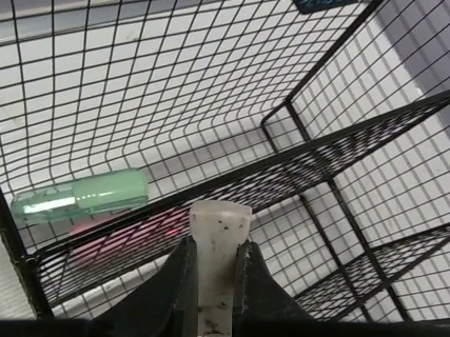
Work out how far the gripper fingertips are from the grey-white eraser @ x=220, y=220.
About 14mm.

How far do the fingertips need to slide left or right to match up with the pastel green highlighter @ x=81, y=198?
Just about 107mm left.

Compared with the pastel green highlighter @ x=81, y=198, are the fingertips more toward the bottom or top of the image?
The fingertips are closer to the bottom edge than the pastel green highlighter @ x=81, y=198.

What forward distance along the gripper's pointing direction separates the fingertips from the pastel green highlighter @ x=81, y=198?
Estimated 109mm.

